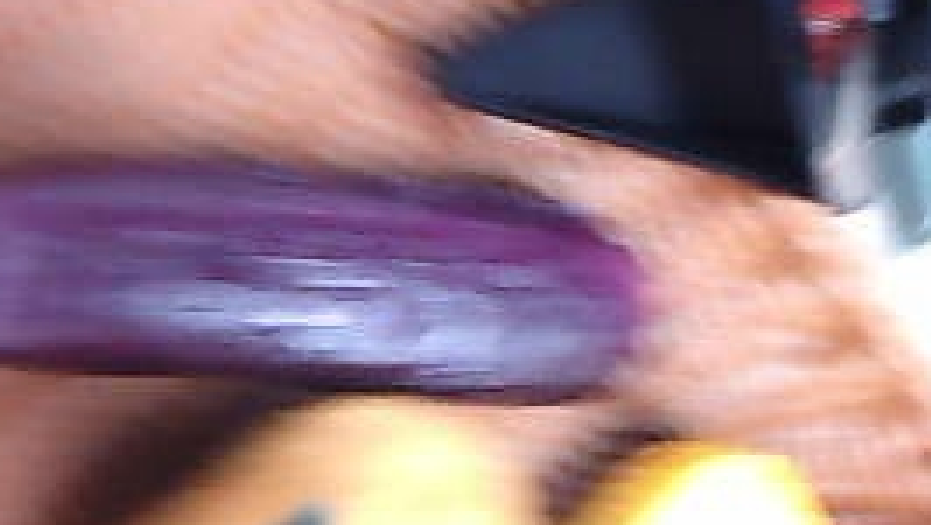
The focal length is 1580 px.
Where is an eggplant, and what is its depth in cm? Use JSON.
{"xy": [327, 281], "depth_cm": 27.7}
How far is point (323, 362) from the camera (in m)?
0.277
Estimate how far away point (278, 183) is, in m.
0.281
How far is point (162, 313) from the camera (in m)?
0.262
